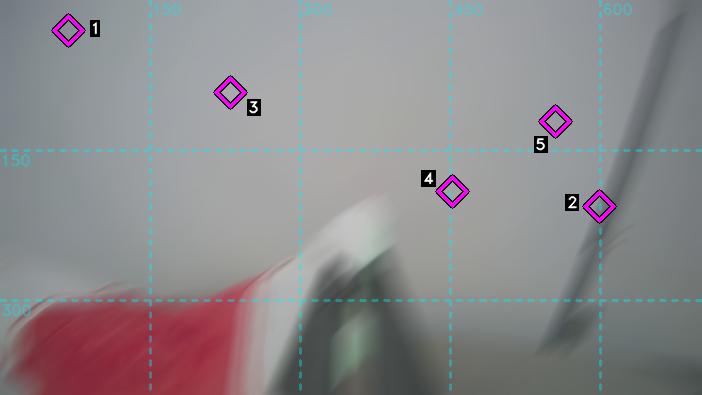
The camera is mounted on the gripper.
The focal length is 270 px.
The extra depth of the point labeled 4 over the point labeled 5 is 10 cm.
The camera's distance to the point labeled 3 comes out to 51 cm.
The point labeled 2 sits 46 cm from the camera.
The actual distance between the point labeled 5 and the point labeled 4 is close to 19 cm.
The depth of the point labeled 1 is 45 cm.
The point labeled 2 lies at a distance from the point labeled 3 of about 70 cm.
